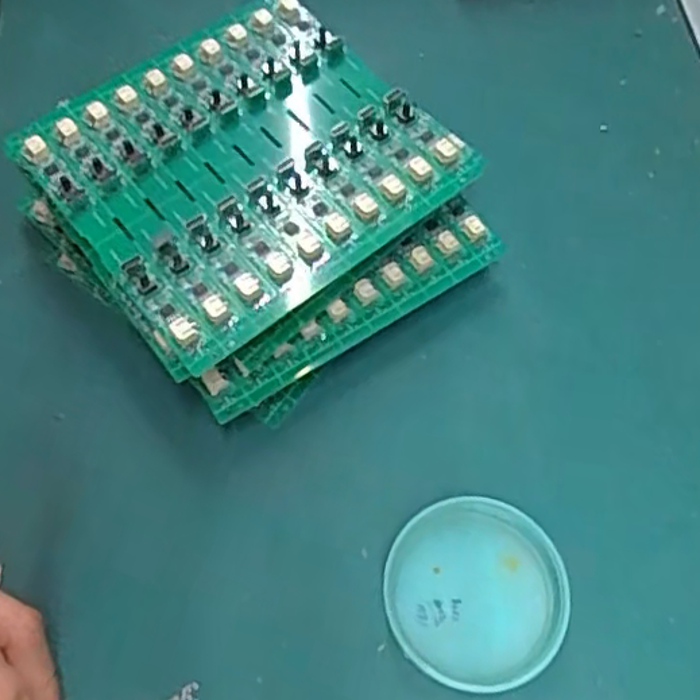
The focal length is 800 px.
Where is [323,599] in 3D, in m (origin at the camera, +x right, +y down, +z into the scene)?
(-0.010, 0.091, 0.297)

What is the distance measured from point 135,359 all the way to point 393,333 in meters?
0.108

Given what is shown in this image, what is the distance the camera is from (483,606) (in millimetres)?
296

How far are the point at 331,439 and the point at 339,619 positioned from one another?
68mm

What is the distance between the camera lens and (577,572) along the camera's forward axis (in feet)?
0.985

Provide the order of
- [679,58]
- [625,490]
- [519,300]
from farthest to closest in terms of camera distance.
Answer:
[679,58], [519,300], [625,490]

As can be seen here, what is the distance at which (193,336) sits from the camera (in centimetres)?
28.3

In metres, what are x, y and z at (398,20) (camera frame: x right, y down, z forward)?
(0.027, -0.181, 0.428)

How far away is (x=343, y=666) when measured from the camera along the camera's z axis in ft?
0.946

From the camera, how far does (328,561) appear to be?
303 mm

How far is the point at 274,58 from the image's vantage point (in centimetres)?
34.0

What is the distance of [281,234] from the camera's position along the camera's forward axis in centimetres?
30.3

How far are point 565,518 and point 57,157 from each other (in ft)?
0.809

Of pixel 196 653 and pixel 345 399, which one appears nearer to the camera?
pixel 196 653

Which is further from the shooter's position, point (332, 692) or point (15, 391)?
point (15, 391)

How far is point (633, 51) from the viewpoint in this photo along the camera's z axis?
1.364ft

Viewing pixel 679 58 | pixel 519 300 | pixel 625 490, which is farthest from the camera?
pixel 679 58

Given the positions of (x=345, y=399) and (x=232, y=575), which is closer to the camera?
(x=232, y=575)

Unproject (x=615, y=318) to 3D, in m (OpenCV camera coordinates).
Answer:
(0.118, -0.014, 0.352)

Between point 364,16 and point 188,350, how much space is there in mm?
246

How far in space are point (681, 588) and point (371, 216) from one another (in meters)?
0.182

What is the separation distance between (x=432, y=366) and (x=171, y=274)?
0.374ft

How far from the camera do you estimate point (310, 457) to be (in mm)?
319
